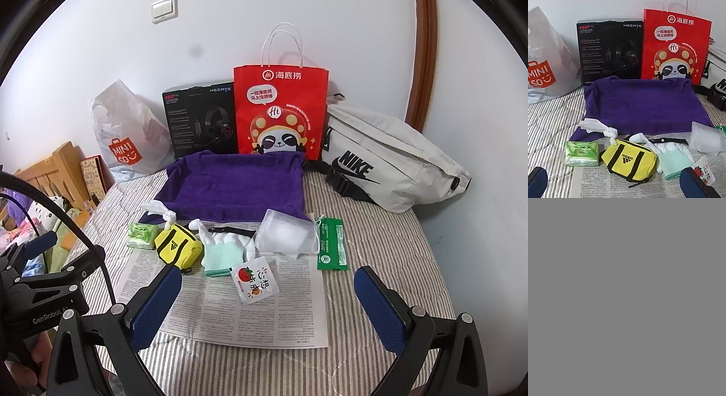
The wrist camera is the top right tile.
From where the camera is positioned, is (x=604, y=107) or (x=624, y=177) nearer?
(x=624, y=177)

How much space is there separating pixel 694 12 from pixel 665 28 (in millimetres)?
204

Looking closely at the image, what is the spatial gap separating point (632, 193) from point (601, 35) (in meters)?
0.44

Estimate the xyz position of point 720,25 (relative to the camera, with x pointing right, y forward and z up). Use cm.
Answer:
(41.0, 54.7, 33.7)

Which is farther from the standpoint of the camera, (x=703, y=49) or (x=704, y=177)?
(x=703, y=49)

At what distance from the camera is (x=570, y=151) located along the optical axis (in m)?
0.30

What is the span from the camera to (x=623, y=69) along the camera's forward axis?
1.766ft

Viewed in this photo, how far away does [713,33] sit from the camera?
0.57 meters

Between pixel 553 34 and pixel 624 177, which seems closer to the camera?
pixel 624 177

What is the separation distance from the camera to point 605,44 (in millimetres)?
483

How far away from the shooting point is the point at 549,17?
47.6 cm

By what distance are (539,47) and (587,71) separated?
0.664ft

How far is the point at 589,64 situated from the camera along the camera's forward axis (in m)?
0.52

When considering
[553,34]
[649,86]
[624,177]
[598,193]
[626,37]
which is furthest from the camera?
[649,86]

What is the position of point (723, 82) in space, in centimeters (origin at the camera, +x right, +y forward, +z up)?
(33.6, 47.9, 7.1)

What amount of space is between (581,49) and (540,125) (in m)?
0.27

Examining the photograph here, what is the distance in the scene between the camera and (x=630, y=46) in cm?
49.3

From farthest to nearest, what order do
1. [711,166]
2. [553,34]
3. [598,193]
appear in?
[553,34]
[711,166]
[598,193]

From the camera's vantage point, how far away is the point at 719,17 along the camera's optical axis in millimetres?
527

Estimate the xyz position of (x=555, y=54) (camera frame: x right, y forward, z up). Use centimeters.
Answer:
(-20.0, 40.8, 13.3)

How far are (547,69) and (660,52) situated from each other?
354mm

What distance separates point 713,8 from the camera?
505 millimetres

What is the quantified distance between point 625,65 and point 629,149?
1.020ft
